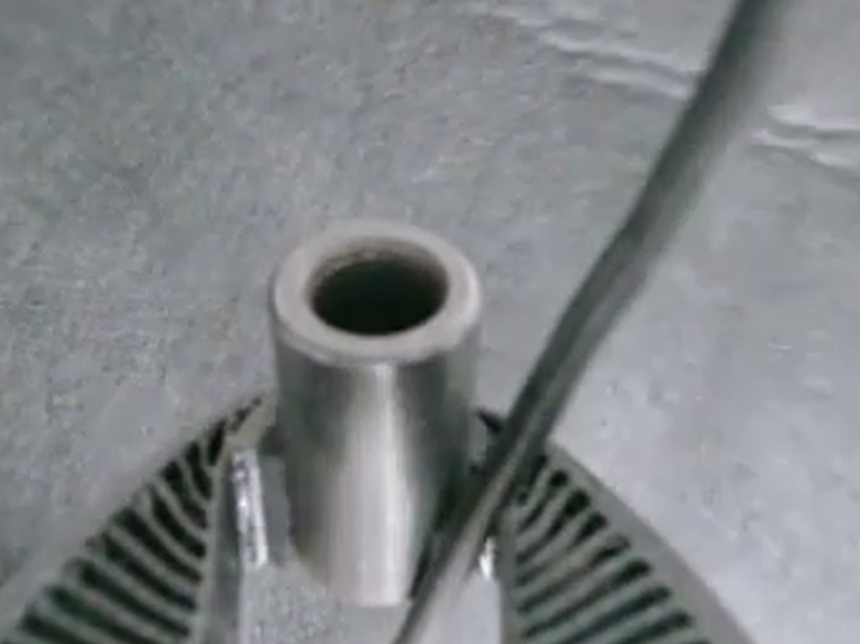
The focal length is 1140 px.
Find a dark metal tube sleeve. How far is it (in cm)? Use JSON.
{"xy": [374, 301], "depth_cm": 11.7}
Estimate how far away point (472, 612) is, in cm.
29.8
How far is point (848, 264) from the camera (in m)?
0.30
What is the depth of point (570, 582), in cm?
10.0
